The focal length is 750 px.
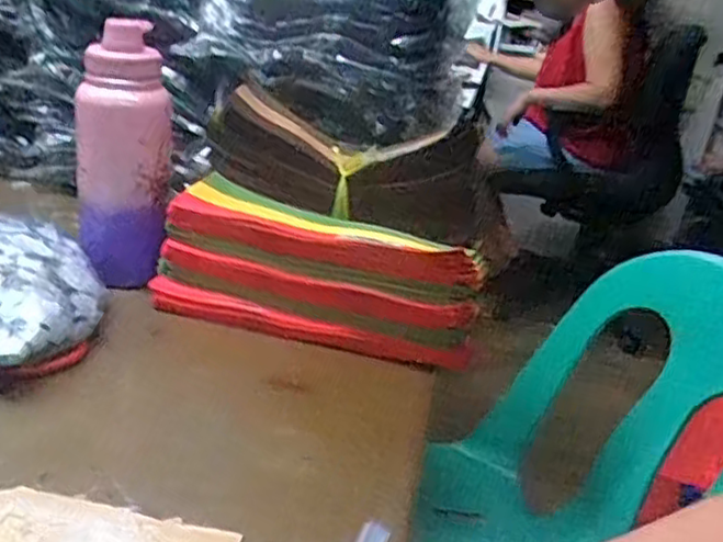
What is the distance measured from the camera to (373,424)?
0.58 meters

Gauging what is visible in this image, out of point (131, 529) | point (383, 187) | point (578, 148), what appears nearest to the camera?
point (131, 529)

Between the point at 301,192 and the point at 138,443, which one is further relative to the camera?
the point at 301,192

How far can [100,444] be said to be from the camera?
525mm

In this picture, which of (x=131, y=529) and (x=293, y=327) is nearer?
(x=131, y=529)

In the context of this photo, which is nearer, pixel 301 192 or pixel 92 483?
pixel 92 483

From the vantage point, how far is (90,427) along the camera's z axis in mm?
544

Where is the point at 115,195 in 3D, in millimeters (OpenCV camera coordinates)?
(-250, -77, 748)

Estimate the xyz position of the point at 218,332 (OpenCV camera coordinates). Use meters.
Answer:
(-0.134, 0.058, 0.697)

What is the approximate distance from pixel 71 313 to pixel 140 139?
0.645ft

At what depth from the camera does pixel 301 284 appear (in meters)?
0.69

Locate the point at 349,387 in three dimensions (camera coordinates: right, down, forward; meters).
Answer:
(-0.011, 0.101, 0.646)

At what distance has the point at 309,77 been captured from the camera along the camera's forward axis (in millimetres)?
822

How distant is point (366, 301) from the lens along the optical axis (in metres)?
0.67

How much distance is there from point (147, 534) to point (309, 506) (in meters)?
0.11

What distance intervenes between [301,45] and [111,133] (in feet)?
0.75

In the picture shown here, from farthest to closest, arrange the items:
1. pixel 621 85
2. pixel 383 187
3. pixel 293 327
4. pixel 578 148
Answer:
pixel 578 148 > pixel 621 85 > pixel 383 187 > pixel 293 327

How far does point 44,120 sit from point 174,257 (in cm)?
42.3

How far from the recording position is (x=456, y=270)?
2.118 ft

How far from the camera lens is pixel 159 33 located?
35.83 inches

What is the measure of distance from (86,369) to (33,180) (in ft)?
1.78

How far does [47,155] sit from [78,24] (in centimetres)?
20.5

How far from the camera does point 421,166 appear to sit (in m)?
0.76
